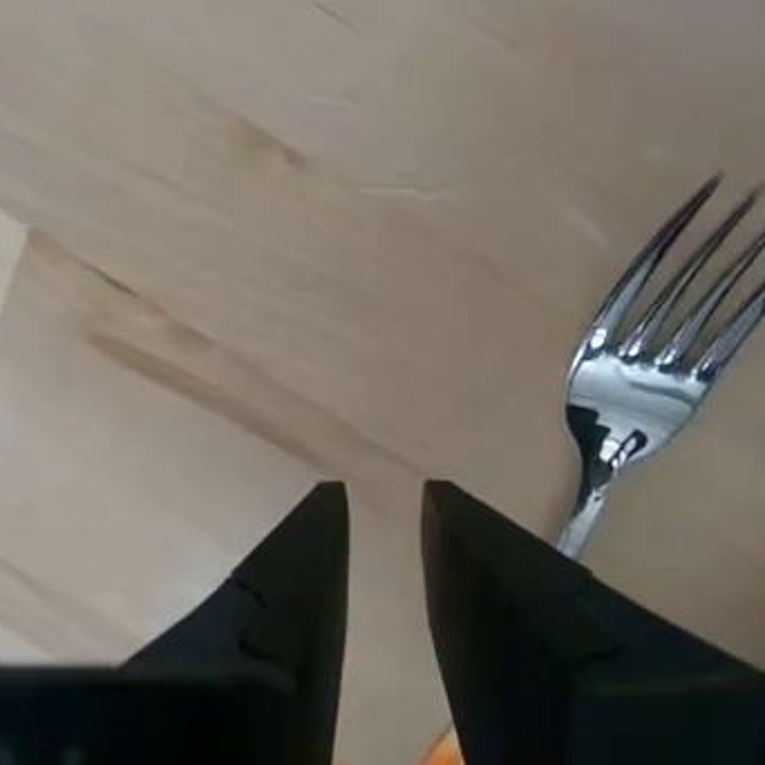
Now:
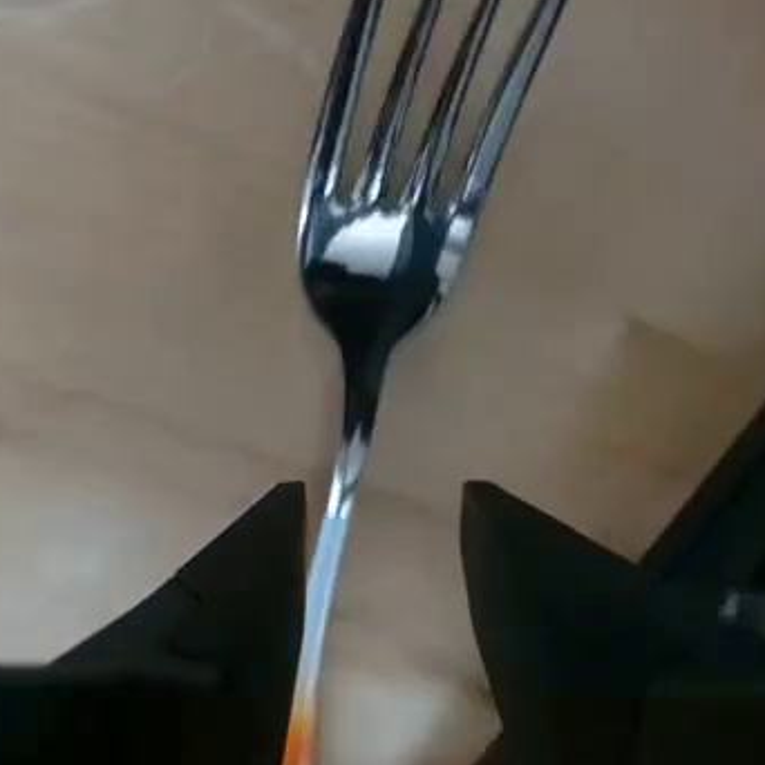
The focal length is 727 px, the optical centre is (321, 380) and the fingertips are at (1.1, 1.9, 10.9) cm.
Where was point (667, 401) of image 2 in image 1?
out of view
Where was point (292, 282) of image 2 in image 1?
[557, 400]
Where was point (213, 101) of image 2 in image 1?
[534, 267]
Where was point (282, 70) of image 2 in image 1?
[588, 253]
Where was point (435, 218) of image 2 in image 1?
[680, 377]
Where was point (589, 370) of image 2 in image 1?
out of view
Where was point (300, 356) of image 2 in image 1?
[549, 457]
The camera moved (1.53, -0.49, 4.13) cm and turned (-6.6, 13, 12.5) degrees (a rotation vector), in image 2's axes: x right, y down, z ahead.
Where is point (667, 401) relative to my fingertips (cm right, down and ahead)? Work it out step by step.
Same point in image 1: out of view, so can't triangulate
Estimated depth ≈ 12.0 cm
Right of the camera = (x - centre x) * depth / focal length = (667 - 321) * 12.0 / 727 = 5.7 cm
Down from the camera = (y - centre y) * depth / focal length = (401 - 380) * 12.0 / 727 = 0.3 cm
From the fingertips = (right, down, depth) - fingertips = (5.7, 0.3, 12.0) - (1.1, 1.9, 10.9) = (4.6, -1.6, 1.1) cm
Between the fingers? no
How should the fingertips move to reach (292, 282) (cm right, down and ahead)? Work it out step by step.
Same point in image 1: (557, 400)
Lens distortion: small
Corrected for the turn = (557, 400) rotated by (6.6, -13, -12.5) degrees = (376, 285)
Parallax in x = 376 - 292 = 84 px
Pixels from centre = 376 - 321 = 55 px
Depth = (focal length * move right - pixels from centre * move ahead) / parallax = (727 * 1.53 - 55 * 4.13) / 84 = (1112.31 - 227.15) / 84 = 885.16 / 84 = 10.5 cm
Right of the camera = (x - centre x) * depth / focal length = (292 - 321) * 10.5 / 727 = -0.4 cm
Down from the camera = (y - centre y) * depth / focal length = (282 - 380) * 10.5 / 727 = -1.4 cm
From the fingertips = (right, down, depth) - fingertips = (-0.4, -1.4, 10.5) - (1.1, 1.9, 10.9) = (-1.5, -3.3, -0.4) cm
Between the fingers? no
